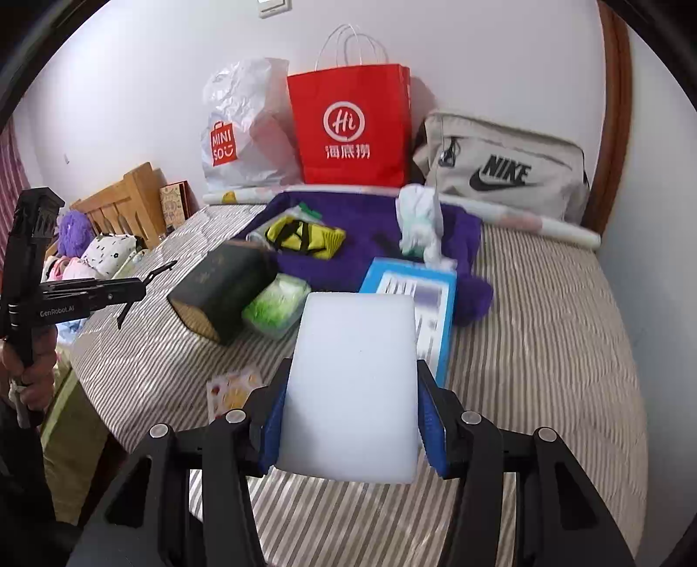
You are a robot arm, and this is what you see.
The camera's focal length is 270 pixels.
Prompt: I need to know which of the spot at (409, 501) and the spot at (473, 303) is farther from the camera.
Response: the spot at (473, 303)

Prompt: I need to know which of the spot at (370, 170) and the spot at (274, 269) is farther from the camera.
Response: the spot at (370, 170)

Prompt: I need to know which of the spot at (454, 172) and the spot at (134, 379) is farther from the camera.
Response: the spot at (454, 172)

Prompt: Give me the depth of the spot at (444, 114).
Response: ~39.9cm

Prompt: What is the true 3D distance from the spot at (370, 170) to the spot at (473, 303)?
Response: ~36.8cm

Prompt: I need the actual distance from the spot at (454, 172) to the spot at (409, 501), not the on-screen one.
Response: ~48.7cm

Prompt: Estimate the distance that separates the spot at (444, 114) and the spot at (134, 379).
Response: ~65.4cm

